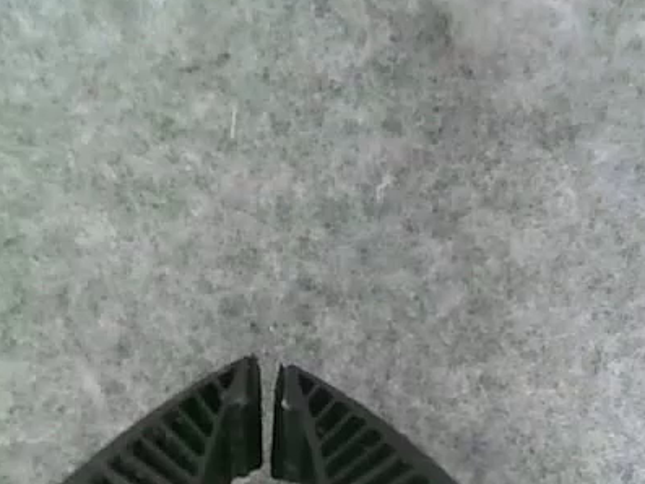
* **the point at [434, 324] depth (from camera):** 140 millimetres
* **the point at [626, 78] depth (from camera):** 151 millimetres
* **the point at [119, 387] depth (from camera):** 130 millimetres
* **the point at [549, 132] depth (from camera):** 147 millimetres
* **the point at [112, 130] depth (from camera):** 135 millimetres
